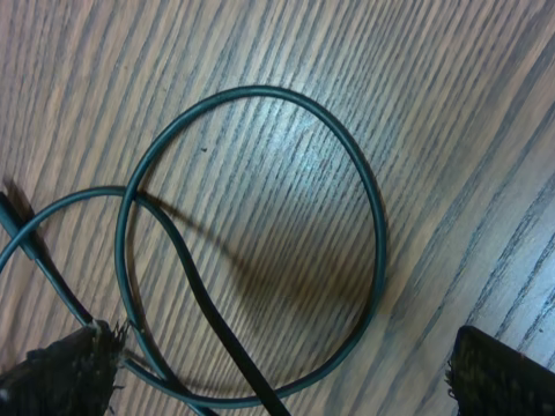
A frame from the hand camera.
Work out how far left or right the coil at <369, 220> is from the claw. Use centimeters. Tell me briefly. About 2.9 centimeters to the right, I think.
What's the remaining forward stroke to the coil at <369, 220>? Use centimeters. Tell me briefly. Around 5.2 centimeters to go.
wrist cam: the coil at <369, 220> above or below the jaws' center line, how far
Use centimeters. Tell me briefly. It's 0.9 centimeters up.
